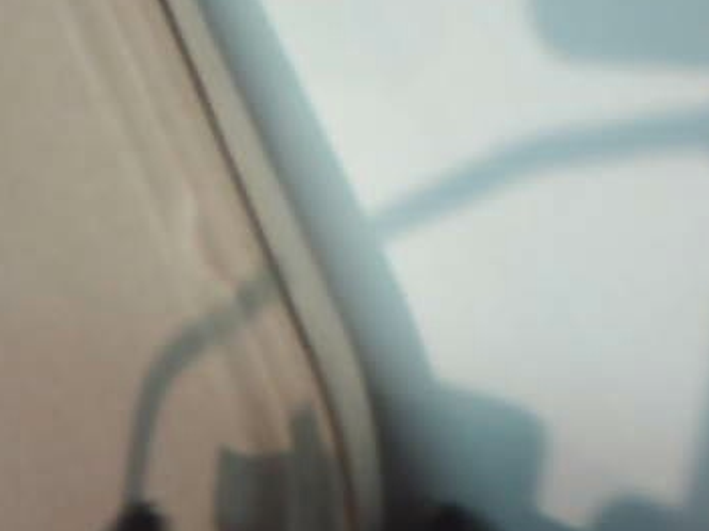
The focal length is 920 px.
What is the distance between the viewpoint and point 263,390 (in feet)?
0.38

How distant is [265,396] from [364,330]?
0.01 m

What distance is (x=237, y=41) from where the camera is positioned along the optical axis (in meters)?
0.12

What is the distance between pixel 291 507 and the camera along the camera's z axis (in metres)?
0.11

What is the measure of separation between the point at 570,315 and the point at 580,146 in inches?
0.72

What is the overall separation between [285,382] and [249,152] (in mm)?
29

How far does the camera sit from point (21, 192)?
0.14 meters

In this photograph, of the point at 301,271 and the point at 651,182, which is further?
the point at 301,271

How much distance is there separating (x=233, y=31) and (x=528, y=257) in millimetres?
50

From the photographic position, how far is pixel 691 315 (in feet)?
0.30

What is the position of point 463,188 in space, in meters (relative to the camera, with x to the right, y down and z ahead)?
(0.012, -0.009, 0.103)

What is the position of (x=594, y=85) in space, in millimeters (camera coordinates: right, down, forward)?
(24, -18, 91)

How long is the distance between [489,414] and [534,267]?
1.9 cm

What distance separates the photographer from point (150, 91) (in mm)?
123

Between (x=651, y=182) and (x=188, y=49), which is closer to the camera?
(x=651, y=182)

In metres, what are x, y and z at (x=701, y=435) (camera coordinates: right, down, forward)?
(0.034, 0.017, 0.092)

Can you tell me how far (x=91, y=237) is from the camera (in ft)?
0.43

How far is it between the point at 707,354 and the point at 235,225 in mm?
57

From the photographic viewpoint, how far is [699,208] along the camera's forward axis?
8.7 centimetres

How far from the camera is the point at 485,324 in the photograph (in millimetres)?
105

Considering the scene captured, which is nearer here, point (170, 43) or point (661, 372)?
point (661, 372)
